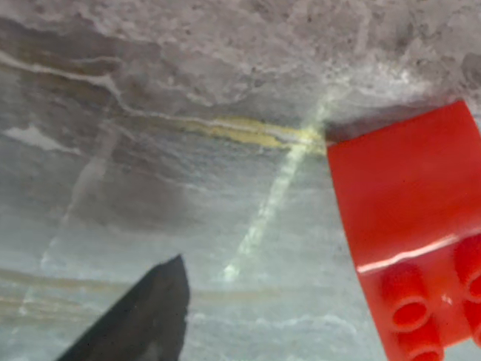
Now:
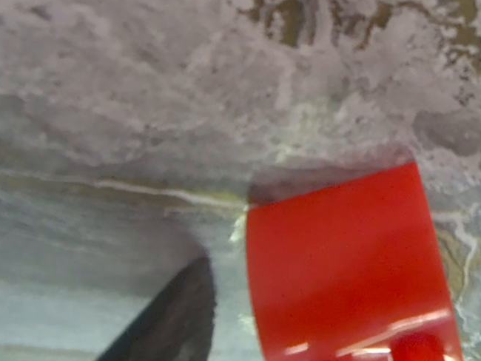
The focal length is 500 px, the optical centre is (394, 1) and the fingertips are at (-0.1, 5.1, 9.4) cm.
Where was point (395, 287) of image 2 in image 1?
[454, 211]
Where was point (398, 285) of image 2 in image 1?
[457, 209]
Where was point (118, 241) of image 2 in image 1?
[220, 177]
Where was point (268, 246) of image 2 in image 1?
[348, 178]
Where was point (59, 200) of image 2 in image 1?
[177, 138]
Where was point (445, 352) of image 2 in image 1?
out of view
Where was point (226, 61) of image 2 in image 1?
[319, 11]
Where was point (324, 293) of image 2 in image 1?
[397, 219]
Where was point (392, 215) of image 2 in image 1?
[449, 149]
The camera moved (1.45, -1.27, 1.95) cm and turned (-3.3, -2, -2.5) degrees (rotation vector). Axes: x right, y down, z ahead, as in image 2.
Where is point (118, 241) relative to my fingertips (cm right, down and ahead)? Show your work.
In image 1: (220, 177)
Lens distortion: small
Without the rotation = (220, 177) rotated by (3.3, 2, 2.5) degrees = (236, 136)
Parallax in x = 236 − 118 = 118 px
Pixels from centre = 236 − 394 = -158 px
Depth = (focal length × move right − pixels from centre × move ahead) / parallax = (500 × 1.45 − (-158) × 1.95) / 118 = (725 − (-308.1)) / 118 = 1033.1 / 118 = 8.8 cm
Right of the camera ≈ -4.8 cm
Down from the camera ≈ 3.9 cm
Offset = (right, down, depth) − fingertips = (-4.8, 3.9, 8.8) − (-0.1, 5.1, 9.4) = (-4.7, -1.2, -0.6) cm
Between the fingers? maybe
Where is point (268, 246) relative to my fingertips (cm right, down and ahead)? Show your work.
In image 1: (348, 178)
Lens distortion: small
Without the rotation = (348, 178) rotated by (3.3, 2, 2.5) degrees = (359, 144)
Parallax in y = 144 − 246 = -102 px
Pixels from centre = 144 − 1 = 143 px
Depth = (focal length × move down − pixels from centre × move ahead) / parallax = (500 × (-1.27) − 143 × 1.95) / (-102) = (-635 − 278.85) / (-102) = -913.85 / (-102) = 9.0 cm
Right of the camera ≈ -2.3 cm
Down from the camera ≈ 4.1 cm
Offset = (right, down, depth) − fingertips = (-2.3, 4.1, 9.0) − (-0.1, 5.1, 9.4) = (-2.2, -1.0, -0.4) cm
Between the fingers? maybe
